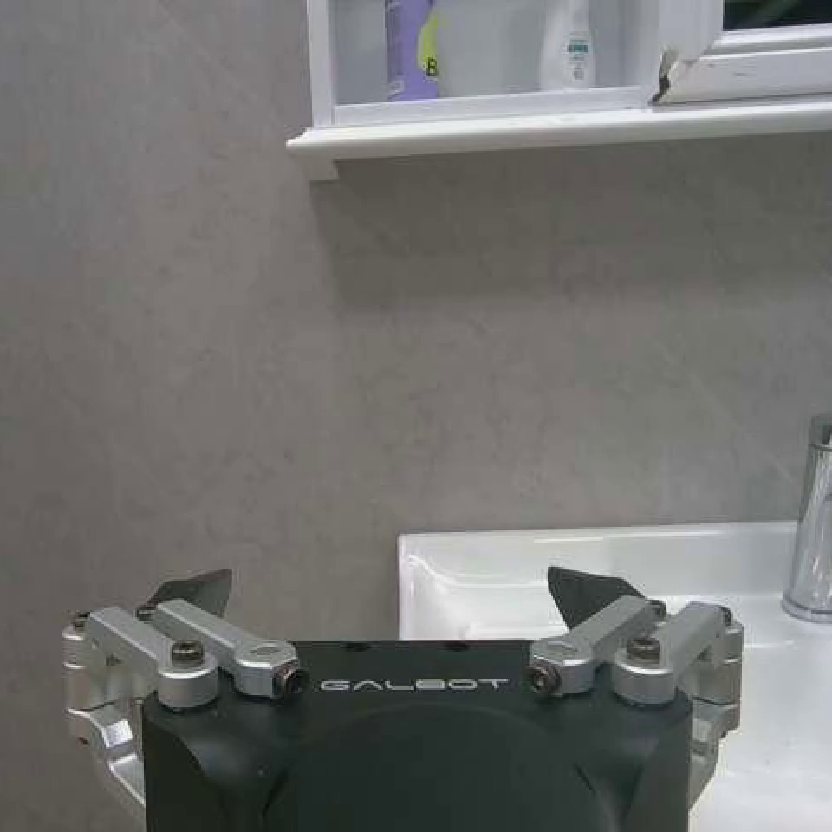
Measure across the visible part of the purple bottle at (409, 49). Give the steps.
Real span ~ 4.0 cm
Endpoints: (388, 50), (436, 49)
Span in the image = sqrt((436 - 388)**2 + (50 - 49)**2) = 48 px
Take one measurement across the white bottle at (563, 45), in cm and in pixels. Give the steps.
Real span ~ 4.1 cm
Endpoints: (543, 45), (593, 45)
Span in the image = 593 - 543 = 50 px
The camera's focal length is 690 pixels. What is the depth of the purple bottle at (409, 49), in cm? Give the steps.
Distance = focal length * real span / span in the image = 690 * 4.0 / 48 = 57.5 cm
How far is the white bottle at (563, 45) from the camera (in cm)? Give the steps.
Distance = focal length * real span / span in the image = 690 * 4.1 / 50 = 56.6 cm
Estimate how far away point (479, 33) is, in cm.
63.8
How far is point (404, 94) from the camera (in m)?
0.569
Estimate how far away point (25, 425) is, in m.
0.736
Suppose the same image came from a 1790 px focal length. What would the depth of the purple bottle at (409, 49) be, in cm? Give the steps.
Distance = focal length * real span / span in the image = 1790 * 4.0 / 48 = 149.2 cm
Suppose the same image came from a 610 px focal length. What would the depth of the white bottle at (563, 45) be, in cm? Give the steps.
Distance = focal length * real span / span in the image = 610 * 4.1 / 50 = 50.0 cm
